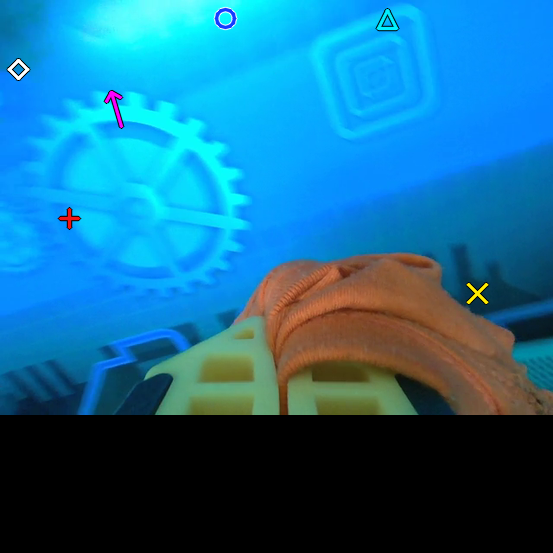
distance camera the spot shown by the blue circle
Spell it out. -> thirty-four centimetres
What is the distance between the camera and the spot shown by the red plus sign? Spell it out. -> forty-five centimetres
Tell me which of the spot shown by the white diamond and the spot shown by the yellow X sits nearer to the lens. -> the spot shown by the white diamond
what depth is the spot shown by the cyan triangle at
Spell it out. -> thirty-four centimetres
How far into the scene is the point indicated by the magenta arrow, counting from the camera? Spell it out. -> thirty-eight centimetres
